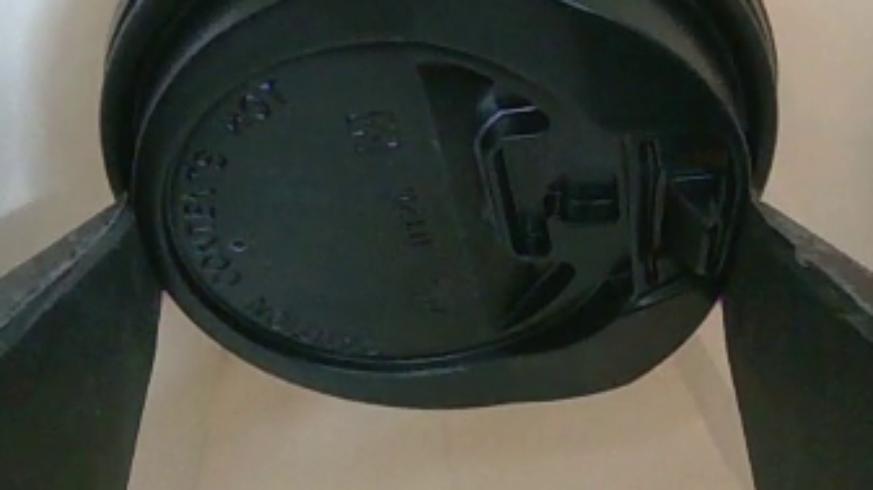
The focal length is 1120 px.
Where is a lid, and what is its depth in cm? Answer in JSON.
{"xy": [439, 110], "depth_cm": 12.3}
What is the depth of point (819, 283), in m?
0.112
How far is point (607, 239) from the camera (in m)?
0.132
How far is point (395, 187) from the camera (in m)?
0.129
